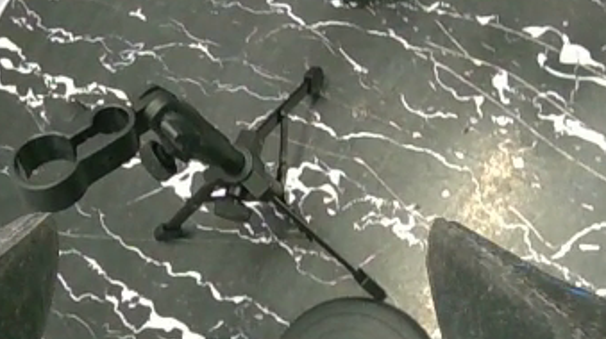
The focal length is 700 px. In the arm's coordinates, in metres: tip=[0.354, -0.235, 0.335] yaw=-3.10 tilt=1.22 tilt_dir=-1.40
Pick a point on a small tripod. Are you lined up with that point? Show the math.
Small tripod: pixel (161, 127)
Going straight down, the gripper lands at: (406, 335)
Gap right in the image ≈ -0.077 m
Gap up in the image ≈ 0.075 m
Image right, in the arm's axes = (cos(yaw), sin(yaw)) = (cos(-3.10), sin(-3.10)) = (-0.999, -0.042)
Image up, in the arm's axes = (-sin(yaw), cos(yaw)) = (0.042, -0.999)
Move = gap right · image right + gap up · image up = -0.077 · (-0.999, -0.042) + 0.075 · (0.042, -0.999) = (0.080, -0.072) m
Target = tip + move = (0.354, -0.235) + (0.080, -0.072) = (0.434, -0.307) m
Length of the move = √(0.080² + (-0.072)²) = 0.108 m
Lined up (within 0.02 m)? 0.108 ≥ 0.02, so no
